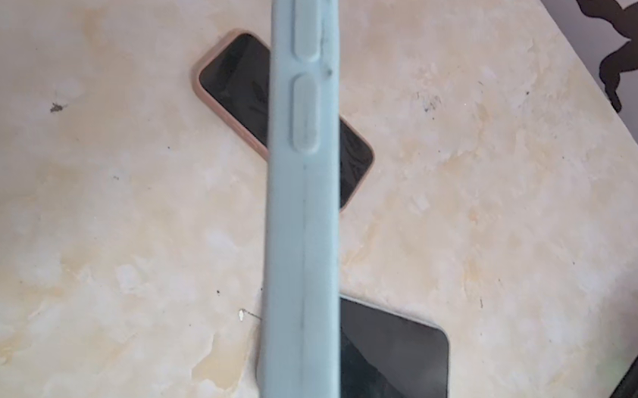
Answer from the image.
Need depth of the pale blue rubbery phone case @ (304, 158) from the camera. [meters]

It's roughly 0.074 meters from the lens.

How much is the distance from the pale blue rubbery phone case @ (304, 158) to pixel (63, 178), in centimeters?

Roughly 29.4 centimeters.

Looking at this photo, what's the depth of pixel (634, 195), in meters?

Roughly 0.590 meters from the viewpoint.

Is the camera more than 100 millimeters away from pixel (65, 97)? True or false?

true

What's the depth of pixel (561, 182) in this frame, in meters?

0.541 meters or so.

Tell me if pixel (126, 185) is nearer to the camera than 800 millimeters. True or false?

true

